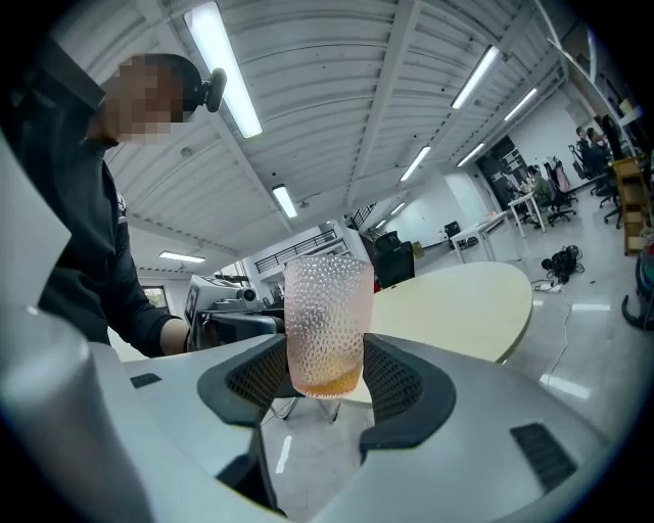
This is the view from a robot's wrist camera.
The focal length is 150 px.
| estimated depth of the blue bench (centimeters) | Blue bench not visible |
